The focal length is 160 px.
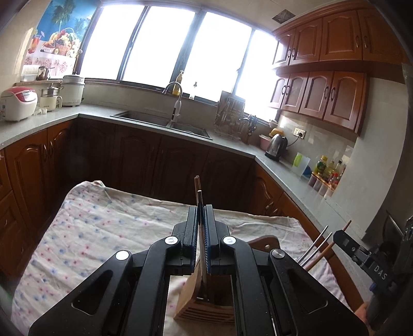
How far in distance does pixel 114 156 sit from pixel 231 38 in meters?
1.81

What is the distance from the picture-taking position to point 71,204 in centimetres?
30.6

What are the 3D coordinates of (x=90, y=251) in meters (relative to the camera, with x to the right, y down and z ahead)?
(-0.213, 0.160, 0.228)

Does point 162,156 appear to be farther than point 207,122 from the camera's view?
No

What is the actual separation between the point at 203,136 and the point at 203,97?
728mm

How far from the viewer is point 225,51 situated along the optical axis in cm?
145.5

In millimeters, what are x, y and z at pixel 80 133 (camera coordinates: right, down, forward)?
(-927, -287, 979)

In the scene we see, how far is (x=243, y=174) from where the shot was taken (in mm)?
1234

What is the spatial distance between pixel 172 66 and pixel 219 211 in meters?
1.68

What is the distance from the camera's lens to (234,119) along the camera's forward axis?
142.8 centimetres

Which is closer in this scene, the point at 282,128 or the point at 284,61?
the point at 284,61

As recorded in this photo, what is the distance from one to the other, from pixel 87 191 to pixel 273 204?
0.90 metres

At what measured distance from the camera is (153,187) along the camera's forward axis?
4.062 feet

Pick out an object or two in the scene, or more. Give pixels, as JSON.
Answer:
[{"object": "wooden holder", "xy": [207, 310]}, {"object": "slim utensil", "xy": [198, 191]}]

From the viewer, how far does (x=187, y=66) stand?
1500mm

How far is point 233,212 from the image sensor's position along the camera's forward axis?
473mm

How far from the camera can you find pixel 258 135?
1.64 meters

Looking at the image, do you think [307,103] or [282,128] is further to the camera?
[282,128]
